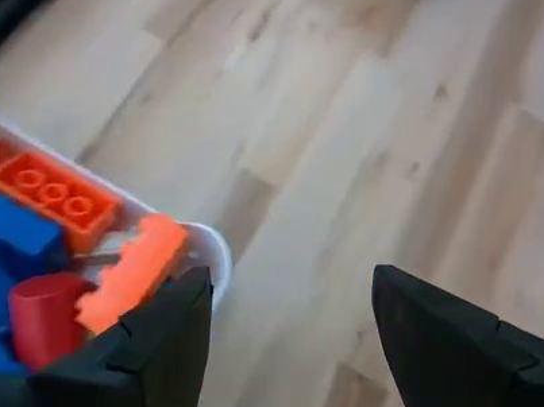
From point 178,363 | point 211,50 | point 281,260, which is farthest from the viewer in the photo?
point 211,50

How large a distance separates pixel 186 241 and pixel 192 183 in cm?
8.6

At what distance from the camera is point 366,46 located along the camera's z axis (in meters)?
0.371

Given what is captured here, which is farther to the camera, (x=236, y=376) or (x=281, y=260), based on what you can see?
(x=281, y=260)

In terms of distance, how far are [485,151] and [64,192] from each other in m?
0.317

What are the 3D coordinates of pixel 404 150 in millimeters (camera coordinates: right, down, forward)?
(103, -42, 349)

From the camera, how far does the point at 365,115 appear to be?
0.351 metres

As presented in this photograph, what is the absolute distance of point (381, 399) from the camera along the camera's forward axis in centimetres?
29.0

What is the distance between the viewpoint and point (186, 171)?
0.309 meters

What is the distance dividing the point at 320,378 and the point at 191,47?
0.851ft

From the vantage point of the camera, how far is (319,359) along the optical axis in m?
0.290

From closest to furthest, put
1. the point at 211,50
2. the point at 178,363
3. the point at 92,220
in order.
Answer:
the point at 178,363 → the point at 92,220 → the point at 211,50

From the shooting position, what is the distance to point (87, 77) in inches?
12.38

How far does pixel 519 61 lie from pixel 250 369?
35.1cm

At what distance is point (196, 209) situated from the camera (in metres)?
0.303

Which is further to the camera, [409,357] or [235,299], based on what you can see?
[235,299]

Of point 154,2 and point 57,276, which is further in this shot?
point 154,2

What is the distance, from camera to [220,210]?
0.306 metres

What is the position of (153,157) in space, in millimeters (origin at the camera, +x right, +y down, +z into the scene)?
(-85, -33, 308)

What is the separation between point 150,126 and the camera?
313 millimetres

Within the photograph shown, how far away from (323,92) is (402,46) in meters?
0.089

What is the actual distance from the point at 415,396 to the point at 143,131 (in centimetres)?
27.1

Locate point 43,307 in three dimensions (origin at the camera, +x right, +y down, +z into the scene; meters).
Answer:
(-0.106, 0.049, 0.196)
